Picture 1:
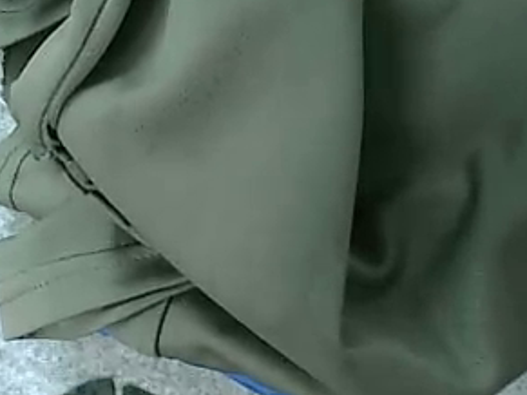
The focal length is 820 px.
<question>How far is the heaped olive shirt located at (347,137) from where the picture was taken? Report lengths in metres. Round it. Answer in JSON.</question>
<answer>{"answer_m": 0.18}</answer>
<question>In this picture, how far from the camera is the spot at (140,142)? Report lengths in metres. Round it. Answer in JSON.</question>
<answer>{"answer_m": 0.18}</answer>
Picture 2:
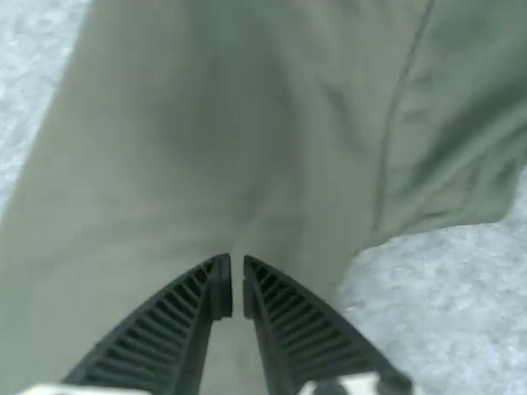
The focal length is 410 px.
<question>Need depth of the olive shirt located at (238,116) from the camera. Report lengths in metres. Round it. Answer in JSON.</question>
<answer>{"answer_m": 0.18}</answer>
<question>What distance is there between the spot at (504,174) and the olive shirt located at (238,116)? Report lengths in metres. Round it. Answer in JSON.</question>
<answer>{"answer_m": 0.12}</answer>
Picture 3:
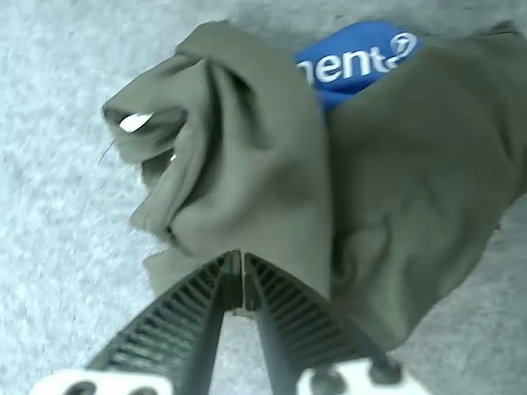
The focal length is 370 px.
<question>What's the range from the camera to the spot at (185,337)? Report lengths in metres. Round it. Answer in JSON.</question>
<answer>{"answer_m": 0.09}</answer>
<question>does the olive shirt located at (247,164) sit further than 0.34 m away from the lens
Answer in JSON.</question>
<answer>{"answer": false}</answer>
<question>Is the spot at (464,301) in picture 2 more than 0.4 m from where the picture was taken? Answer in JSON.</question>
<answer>{"answer": false}</answer>
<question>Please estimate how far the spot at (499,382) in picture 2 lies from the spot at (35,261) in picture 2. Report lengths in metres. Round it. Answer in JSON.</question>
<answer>{"answer_m": 0.23}</answer>
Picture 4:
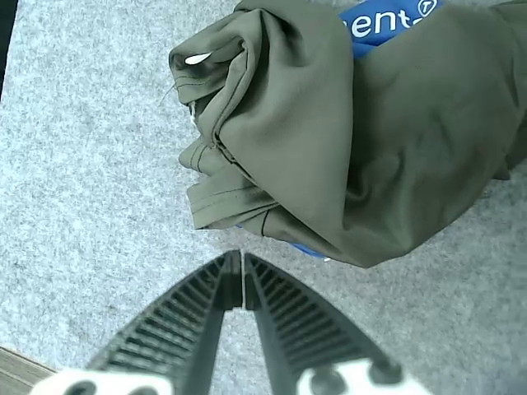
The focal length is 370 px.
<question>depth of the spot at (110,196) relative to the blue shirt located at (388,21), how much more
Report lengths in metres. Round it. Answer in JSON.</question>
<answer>{"answer_m": 0.10}</answer>
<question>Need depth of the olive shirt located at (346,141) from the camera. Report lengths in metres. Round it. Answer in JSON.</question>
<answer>{"answer_m": 0.18}</answer>
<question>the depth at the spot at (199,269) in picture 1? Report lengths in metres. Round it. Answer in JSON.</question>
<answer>{"answer_m": 0.18}</answer>
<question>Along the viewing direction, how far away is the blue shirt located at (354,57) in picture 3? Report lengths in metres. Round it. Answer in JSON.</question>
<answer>{"answer_m": 0.19}</answer>
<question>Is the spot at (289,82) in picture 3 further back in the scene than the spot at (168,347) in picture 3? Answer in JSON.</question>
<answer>{"answer": true}</answer>
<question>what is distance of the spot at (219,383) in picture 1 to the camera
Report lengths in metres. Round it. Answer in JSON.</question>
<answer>{"answer_m": 0.27}</answer>
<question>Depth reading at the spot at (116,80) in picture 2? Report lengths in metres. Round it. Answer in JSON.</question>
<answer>{"answer_m": 0.19}</answer>
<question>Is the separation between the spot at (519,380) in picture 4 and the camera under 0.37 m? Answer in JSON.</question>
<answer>{"answer": true}</answer>
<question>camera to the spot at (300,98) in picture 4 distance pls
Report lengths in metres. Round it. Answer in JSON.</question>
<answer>{"answer_m": 0.18}</answer>
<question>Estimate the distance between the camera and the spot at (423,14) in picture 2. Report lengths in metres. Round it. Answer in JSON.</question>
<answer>{"answer_m": 0.17}</answer>
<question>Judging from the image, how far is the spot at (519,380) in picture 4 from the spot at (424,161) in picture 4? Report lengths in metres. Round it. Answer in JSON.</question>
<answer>{"answer_m": 0.17}</answer>
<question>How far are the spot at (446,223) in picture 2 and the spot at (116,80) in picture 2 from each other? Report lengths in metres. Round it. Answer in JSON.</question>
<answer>{"answer_m": 0.16}</answer>
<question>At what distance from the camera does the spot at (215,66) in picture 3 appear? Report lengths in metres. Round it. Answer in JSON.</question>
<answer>{"answer_m": 0.18}</answer>
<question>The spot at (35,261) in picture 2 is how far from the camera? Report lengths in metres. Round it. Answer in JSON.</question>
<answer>{"answer_m": 0.20}</answer>
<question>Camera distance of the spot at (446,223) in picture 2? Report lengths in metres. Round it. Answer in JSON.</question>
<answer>{"answer_m": 0.18}</answer>
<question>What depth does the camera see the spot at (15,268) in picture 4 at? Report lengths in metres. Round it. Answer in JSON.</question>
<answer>{"answer_m": 0.35}</answer>
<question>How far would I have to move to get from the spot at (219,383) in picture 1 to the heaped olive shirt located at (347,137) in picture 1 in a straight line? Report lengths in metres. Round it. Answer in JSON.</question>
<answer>{"answer_m": 0.12}</answer>
